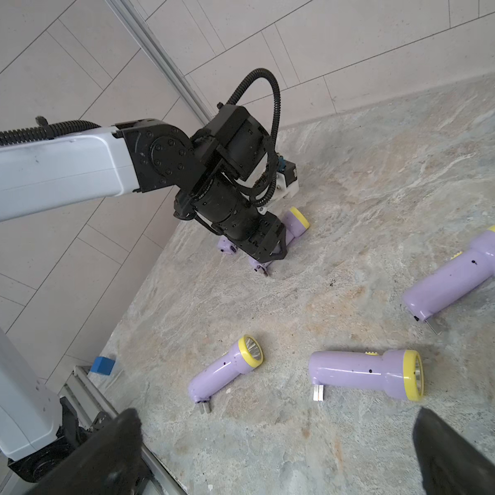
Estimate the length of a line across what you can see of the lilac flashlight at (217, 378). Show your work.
True size ≈ 12.6 cm
Edges: (194, 401), (257, 342)
Size in pixels = √((257 − 194)² + (401 − 342)²) = 86 px
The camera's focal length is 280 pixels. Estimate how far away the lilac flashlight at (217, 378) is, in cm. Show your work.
Distance from the camera = focal length × true size / size in pixels = 280 × 12.6 / 86 = 41.0 cm
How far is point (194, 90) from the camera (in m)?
0.79
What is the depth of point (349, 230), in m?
0.45
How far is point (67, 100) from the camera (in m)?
0.62
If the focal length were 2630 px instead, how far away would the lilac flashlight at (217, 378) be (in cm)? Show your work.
Distance from the camera = focal length × true size / size in pixels = 2630 × 12.6 / 86 = 385.3 cm
